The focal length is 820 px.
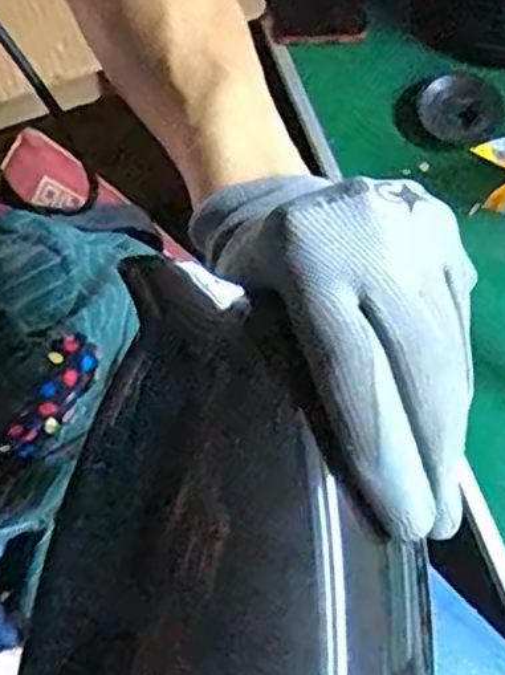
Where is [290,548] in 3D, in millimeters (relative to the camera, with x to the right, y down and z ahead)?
(12, 62, 248)

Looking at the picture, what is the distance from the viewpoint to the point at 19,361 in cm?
42.6

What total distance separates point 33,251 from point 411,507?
308 mm

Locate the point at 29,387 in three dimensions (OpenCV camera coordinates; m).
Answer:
(-0.110, 0.024, 0.425)

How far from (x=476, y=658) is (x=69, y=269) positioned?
0.30m

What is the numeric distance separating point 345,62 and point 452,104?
0.09m

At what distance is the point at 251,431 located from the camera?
0.815 feet

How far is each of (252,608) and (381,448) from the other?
0.213 ft

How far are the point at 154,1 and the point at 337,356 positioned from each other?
20.6cm

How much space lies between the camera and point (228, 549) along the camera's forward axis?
255 mm

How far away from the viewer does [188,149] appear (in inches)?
13.17

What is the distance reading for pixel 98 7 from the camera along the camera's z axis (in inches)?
14.54

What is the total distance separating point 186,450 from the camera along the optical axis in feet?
0.85

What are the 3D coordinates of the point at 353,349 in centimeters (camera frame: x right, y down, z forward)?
(2.9, 0.3, 23.0)

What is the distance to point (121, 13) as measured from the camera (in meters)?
0.36

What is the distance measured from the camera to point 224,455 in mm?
254

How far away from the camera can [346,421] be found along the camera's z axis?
0.755 feet

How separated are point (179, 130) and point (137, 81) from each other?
0.130ft
